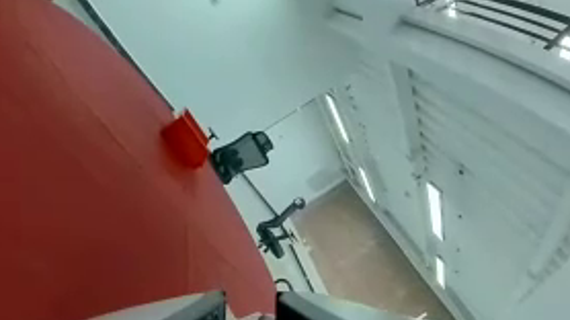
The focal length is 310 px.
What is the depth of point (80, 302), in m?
0.254
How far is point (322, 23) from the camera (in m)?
3.867
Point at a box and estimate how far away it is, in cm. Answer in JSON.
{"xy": [185, 140], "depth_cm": 75.5}
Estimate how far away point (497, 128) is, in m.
2.232
